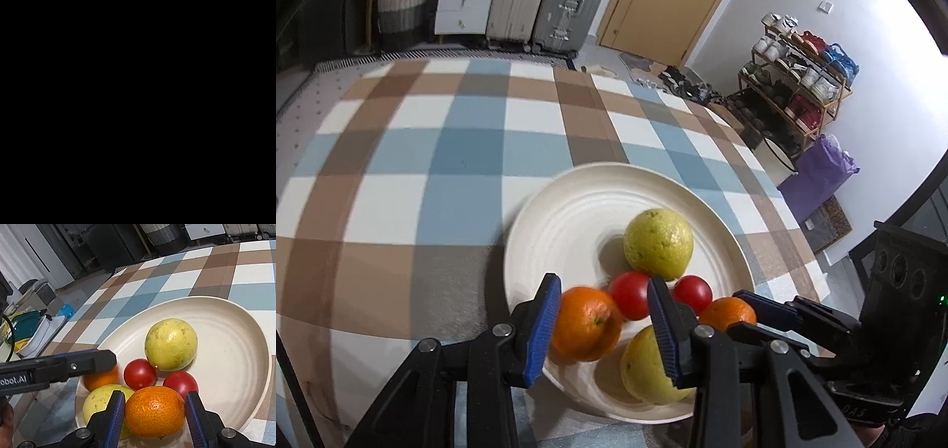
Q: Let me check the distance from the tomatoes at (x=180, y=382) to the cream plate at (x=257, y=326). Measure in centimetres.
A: 8.4
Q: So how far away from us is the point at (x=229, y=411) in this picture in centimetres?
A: 13.0
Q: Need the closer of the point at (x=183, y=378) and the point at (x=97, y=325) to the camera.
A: point at (x=183, y=378)
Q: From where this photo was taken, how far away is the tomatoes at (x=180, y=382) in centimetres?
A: 14.4
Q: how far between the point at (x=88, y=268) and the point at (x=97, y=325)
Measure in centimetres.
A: 266.2
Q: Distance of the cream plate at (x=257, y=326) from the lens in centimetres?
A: 14.8
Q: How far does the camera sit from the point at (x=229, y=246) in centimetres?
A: 36.0
